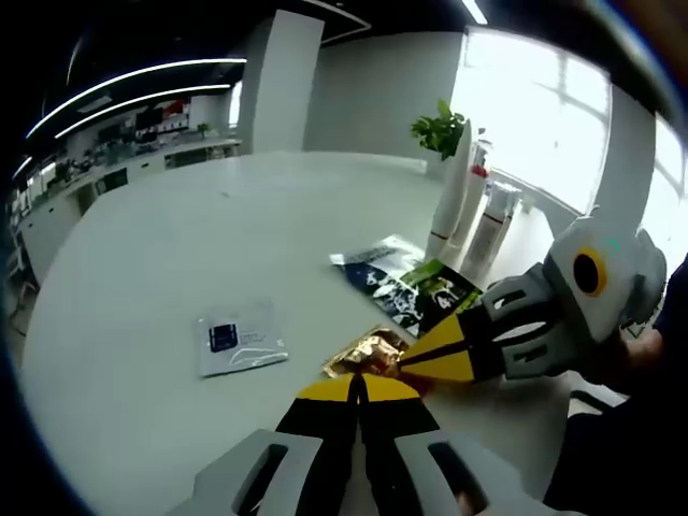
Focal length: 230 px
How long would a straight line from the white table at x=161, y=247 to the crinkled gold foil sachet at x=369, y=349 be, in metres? 0.283 metres
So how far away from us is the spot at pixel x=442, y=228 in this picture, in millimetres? 262 millimetres
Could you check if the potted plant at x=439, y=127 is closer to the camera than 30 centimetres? no
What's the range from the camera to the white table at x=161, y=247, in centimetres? 21.7 centimetres
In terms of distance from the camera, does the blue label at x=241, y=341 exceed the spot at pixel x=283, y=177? no
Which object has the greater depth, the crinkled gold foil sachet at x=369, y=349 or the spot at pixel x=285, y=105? the spot at pixel x=285, y=105
